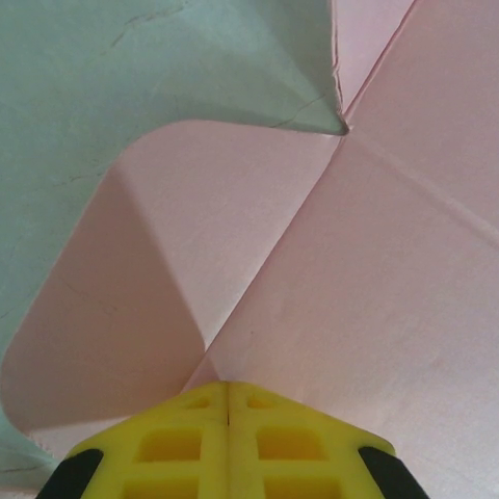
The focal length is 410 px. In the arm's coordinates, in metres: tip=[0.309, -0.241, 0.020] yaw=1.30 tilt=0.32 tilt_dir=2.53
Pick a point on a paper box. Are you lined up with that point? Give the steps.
Paper box: pixel (397, 312)
Spot straight below the gripper: (226, 398)
Gap right in the image ≈ 0.040 m
Gap up in the image ≈ 0.020 m
Image right, in the arm's axes = (cos(yaw), sin(yaw)) = (cos(1.30), sin(1.30)) = (0.267, 0.964)
Image up, in the arm's axes = (-sin(yaw), cos(yaw)) = (-0.964, 0.267)
Move = gap right * image right + gap up * image up = 0.040 * (0.267, 0.964) + 0.020 * (-0.964, 0.267) = (-0.009, 0.044) m
Goal = tip + move = (0.309, -0.241) + (-0.009, 0.044) = (0.300, -0.197) m
Distance to move = sqrt((-0.009)^2 + 0.044^2) = 0.045 m
Lined up (within 0.02 m)? 0.045 >= 0.02, so no
